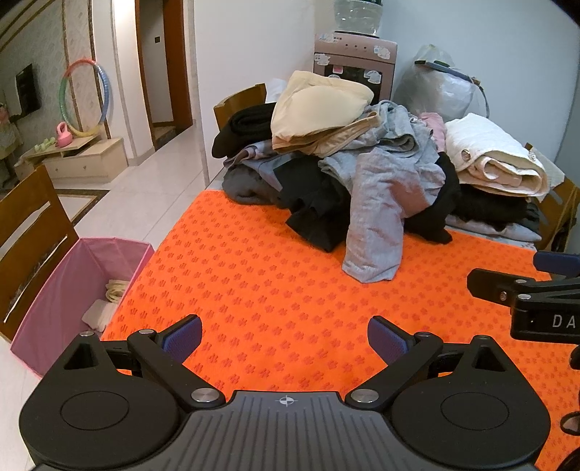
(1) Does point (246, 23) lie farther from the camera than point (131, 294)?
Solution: Yep.
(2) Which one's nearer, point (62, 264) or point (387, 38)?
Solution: Point (62, 264).
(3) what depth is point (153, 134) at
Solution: 246.7 centimetres.
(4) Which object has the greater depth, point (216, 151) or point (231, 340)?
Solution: Point (216, 151).
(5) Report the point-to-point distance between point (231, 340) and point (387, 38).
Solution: 108.8 centimetres.
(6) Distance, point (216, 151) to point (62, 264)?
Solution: 49.9 centimetres.
